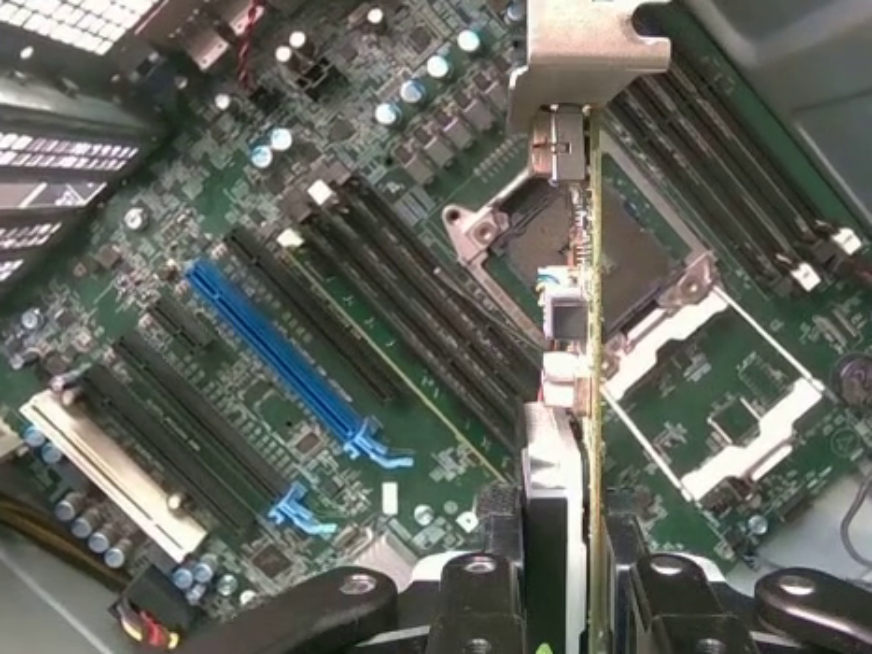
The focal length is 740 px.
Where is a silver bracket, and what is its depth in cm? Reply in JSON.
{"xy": [585, 47], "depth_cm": 11.9}
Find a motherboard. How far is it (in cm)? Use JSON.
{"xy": [299, 322], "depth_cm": 28.5}
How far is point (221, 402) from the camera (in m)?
0.296
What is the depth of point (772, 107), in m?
0.285
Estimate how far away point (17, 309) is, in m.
0.289
